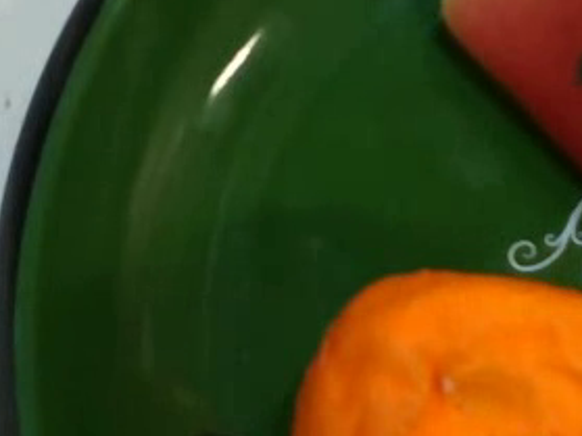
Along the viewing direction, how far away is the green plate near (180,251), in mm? 221mm
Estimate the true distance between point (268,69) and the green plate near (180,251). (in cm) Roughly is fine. 4cm
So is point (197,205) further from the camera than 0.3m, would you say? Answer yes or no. no
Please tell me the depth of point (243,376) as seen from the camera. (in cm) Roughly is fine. 22cm
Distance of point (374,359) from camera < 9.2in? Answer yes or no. yes
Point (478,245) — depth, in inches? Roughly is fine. 9in
